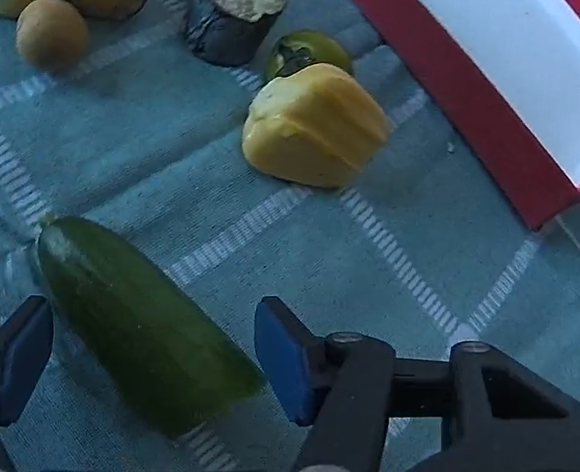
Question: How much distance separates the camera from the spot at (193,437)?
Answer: Its depth is about 0.174 m.

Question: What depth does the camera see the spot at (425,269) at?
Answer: It's about 0.237 m away.

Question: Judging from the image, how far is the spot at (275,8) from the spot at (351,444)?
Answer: Best guess: 0.184 m.

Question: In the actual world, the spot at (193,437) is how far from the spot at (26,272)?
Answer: Close to 0.074 m.

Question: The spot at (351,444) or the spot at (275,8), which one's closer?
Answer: That's the spot at (351,444).

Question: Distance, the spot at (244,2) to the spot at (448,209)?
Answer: About 0.124 m, straight-line.

